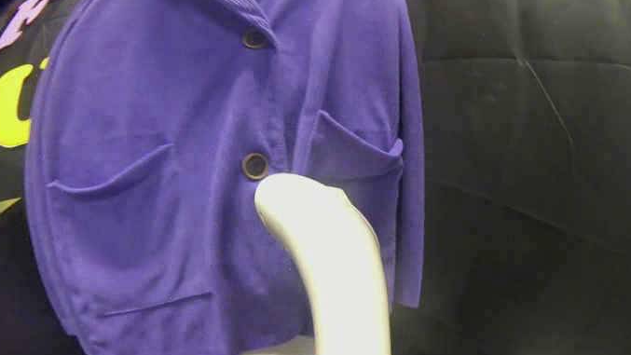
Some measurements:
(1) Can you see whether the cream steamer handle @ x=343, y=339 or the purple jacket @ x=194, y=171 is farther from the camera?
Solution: The purple jacket is farther.
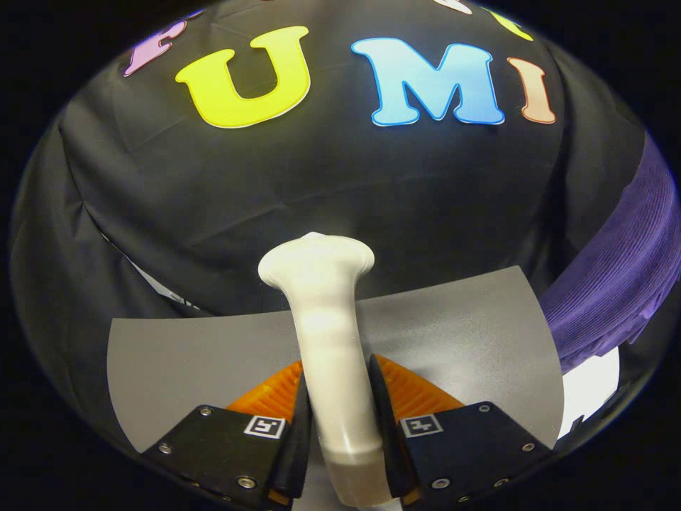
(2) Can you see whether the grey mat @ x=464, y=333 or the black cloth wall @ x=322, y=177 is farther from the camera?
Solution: The black cloth wall is farther.
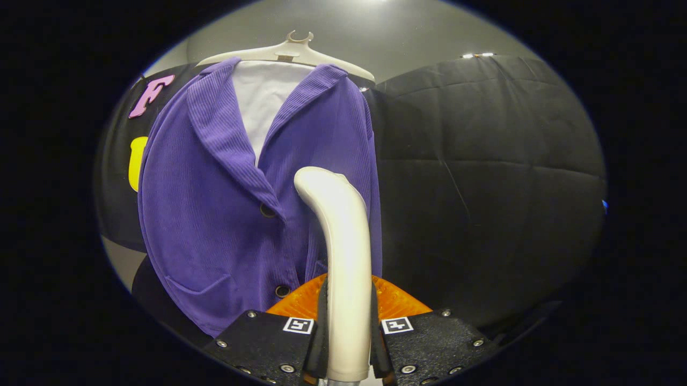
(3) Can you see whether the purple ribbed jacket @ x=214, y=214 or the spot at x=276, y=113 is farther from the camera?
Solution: The spot at x=276, y=113 is farther.
